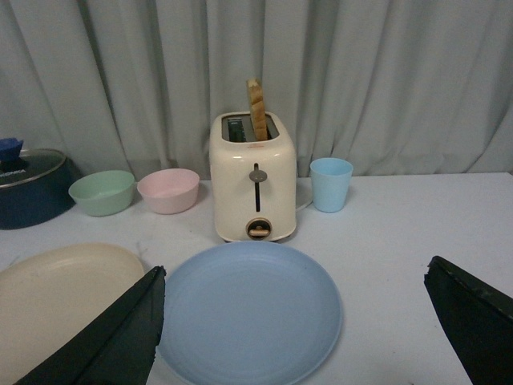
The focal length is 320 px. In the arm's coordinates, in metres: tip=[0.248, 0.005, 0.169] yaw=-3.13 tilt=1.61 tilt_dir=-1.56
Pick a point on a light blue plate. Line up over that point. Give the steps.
Light blue plate: at (248, 312)
Where the gripper would land: below the picture
Offset right in the picture ~ -0.026 m
Offset up in the picture ~ 0.213 m
Picture right, in the arm's axes = (cos(yaw), sin(yaw)) = (cos(-3.13), sin(-3.13)) = (-1.000, -0.012)
Picture up, in the arm's axes = (-sin(yaw), cos(yaw)) = (0.012, -1.000)
Move = offset right * picture right + offset up * picture up = -0.026 * (-1.000, -0.012) + 0.213 * (0.012, -1.000) = (0.029, -0.213) m
Goal = tip + move = (0.248, 0.005) + (0.029, -0.213) = (0.277, -0.208) m
Distance to move = sqrt(0.029**2 + (-0.213)**2) = 0.215 m
Already lined up (within 0.02 m)? 0.215 >= 0.02, so no
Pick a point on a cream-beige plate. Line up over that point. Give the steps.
Cream-beige plate: at (55, 309)
Where the gripper would land: below the picture
Offset right in the picture ~ -0.281 m
Offset up in the picture ~ 0.221 m
Picture right, in the arm's axes = (cos(yaw), sin(yaw)) = (cos(-3.13), sin(-3.13)) = (-1.000, -0.012)
Picture up, in the arm's axes = (-sin(yaw), cos(yaw)) = (0.012, -1.000)
Move = offset right * picture right + offset up * picture up = -0.281 * (-1.000, -0.012) + 0.221 * (0.012, -1.000) = (0.284, -0.218) m
Goal = tip + move = (0.248, 0.005) + (0.284, -0.218) = (0.532, -0.213) m
Distance to move = sqrt(0.284**2 + (-0.218)**2) = 0.358 m
Already lined up (within 0.02 m)? 0.358 >= 0.02, so no
